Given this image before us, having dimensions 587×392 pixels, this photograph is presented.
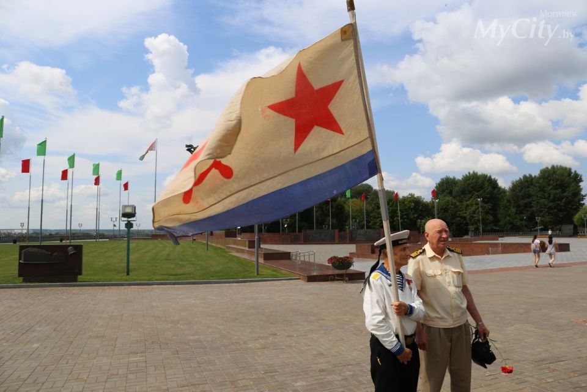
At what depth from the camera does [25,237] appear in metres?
65.6

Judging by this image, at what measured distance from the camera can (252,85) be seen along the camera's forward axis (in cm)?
389

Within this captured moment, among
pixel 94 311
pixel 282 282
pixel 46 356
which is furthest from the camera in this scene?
pixel 282 282

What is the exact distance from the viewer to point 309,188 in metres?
4.23

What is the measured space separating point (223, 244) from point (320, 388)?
1766 inches

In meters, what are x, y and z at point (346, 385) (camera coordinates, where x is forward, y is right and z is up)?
(5.17, 0.62, -2.21)

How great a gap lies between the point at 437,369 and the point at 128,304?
902cm

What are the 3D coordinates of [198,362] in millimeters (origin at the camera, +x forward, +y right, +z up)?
(6125, -1316, -2298)

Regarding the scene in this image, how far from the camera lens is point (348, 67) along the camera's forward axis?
3.94 metres

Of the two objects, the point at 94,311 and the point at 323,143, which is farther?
the point at 94,311

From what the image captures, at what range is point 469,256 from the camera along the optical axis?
31359 millimetres

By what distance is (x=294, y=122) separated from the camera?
3949mm

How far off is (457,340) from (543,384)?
2.26 meters

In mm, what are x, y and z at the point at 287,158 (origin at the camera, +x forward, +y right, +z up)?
(3943, -52, 330)

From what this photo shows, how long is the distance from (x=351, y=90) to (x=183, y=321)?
665 centimetres

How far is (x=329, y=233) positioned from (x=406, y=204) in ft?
78.8

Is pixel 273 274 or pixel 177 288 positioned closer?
pixel 177 288

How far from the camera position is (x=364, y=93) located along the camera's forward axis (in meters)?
3.78

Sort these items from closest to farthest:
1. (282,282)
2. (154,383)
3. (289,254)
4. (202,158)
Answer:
(202,158)
(154,383)
(282,282)
(289,254)

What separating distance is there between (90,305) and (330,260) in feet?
27.9

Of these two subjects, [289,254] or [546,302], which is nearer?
[546,302]

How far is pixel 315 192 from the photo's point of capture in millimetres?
4273

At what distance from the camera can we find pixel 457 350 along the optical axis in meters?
3.70
